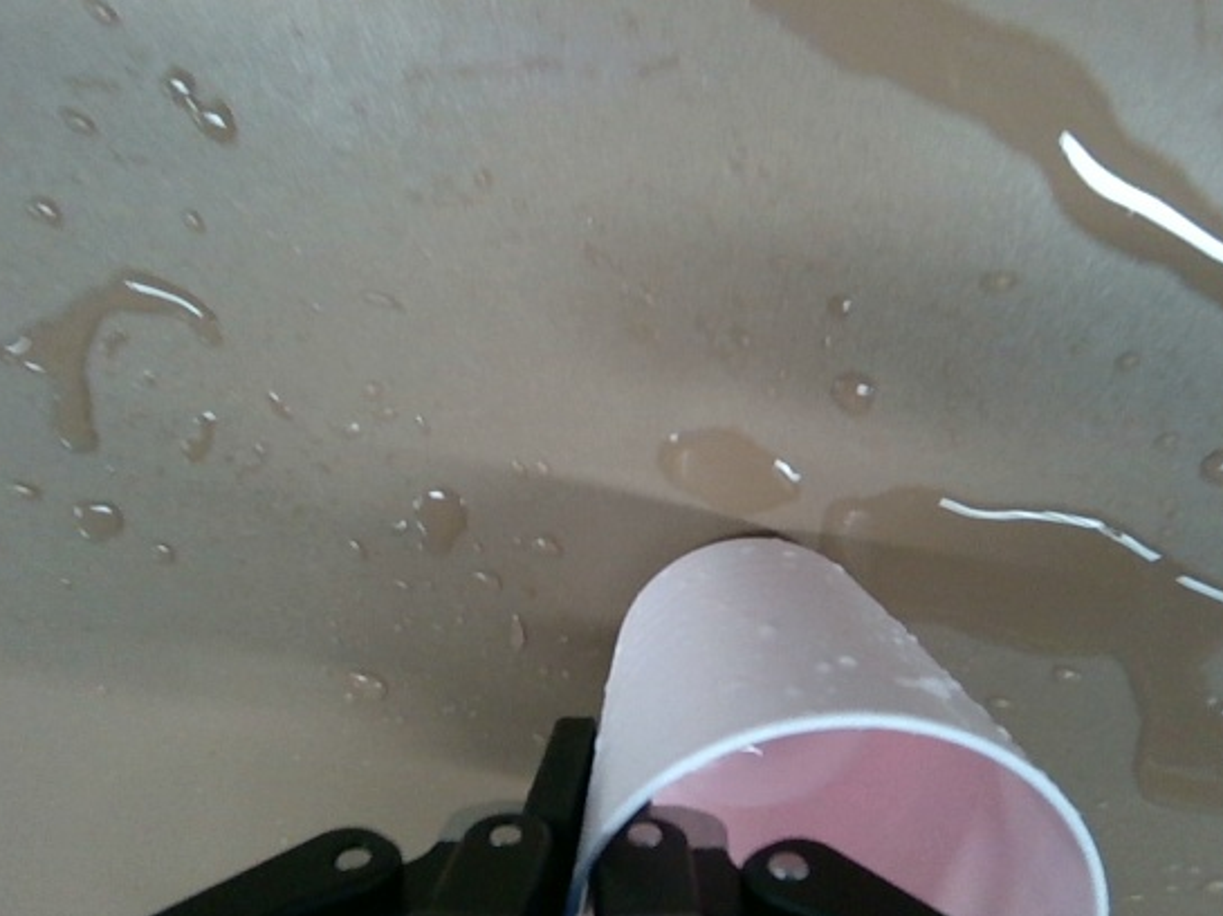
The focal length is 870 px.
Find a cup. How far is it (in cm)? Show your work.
Pixel: (773, 706)
Edge pixels: (592, 772), (1032, 764)
Span in the image = √((1032 - 592)² + (772 - 764)²) = 440 px
Physical span ≈ 6.2 cm
Depth = focal length · physical span / span in the image = 870 · 6.2 / 440 = 12.3 cm
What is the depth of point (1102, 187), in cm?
16.8
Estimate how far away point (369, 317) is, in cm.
18.0
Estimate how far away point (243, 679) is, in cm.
21.0
